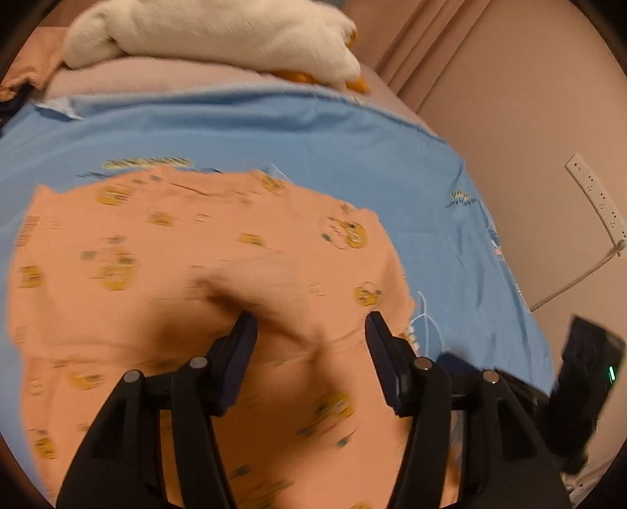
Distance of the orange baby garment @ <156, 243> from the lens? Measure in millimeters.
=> 163 mm
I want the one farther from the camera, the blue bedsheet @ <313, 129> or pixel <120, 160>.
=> The blue bedsheet @ <313, 129>
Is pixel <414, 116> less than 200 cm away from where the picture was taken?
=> Yes
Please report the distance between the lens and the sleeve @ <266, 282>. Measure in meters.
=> 0.18 m
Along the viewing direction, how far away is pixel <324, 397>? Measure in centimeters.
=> 15 cm
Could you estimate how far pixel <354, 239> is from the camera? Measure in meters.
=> 0.25 m
